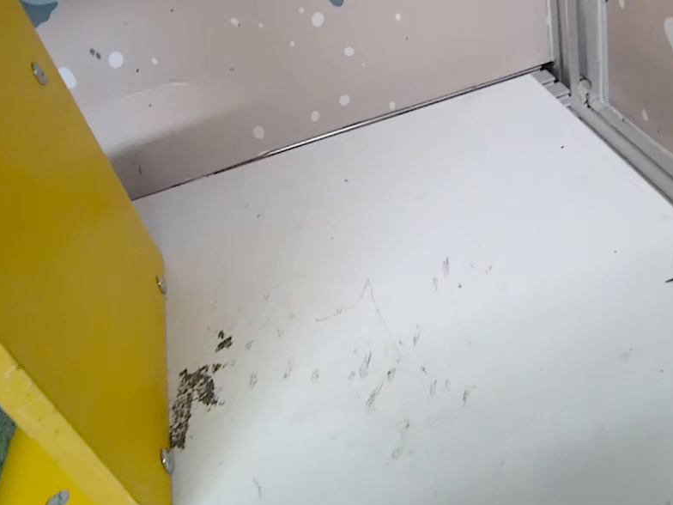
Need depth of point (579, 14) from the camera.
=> 46.0cm
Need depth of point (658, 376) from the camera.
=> 23.8cm
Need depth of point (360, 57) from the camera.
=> 49.9cm
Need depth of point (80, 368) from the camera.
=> 24.1cm
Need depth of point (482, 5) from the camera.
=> 48.2cm
